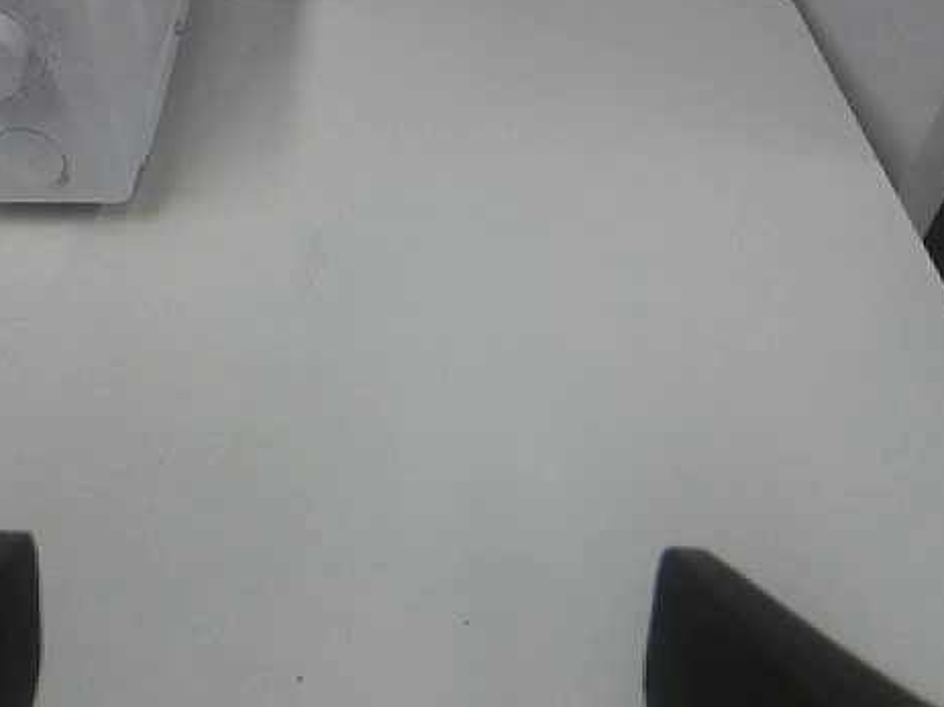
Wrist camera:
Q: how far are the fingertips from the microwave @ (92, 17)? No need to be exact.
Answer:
40 centimetres
